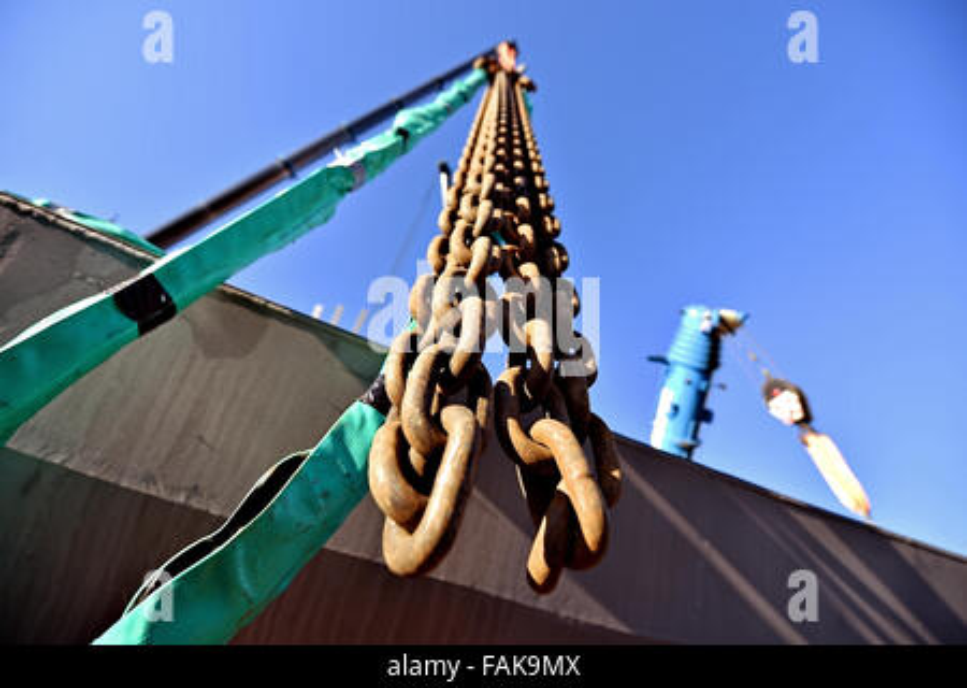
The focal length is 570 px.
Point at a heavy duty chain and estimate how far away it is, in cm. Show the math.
Location: (460, 379)
Edges: (495, 65), (529, 581)
Size in the image = sqrt((529 - 495)^2 + (581 - 65)^2) = 517 px
Real size: about 172.8 cm
Distance = focal length * real size / size in the image = 570 * 172.8 / 517 = 190.5 cm
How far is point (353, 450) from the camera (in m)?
2.235
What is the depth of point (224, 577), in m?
2.049
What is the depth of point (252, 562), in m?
2.078
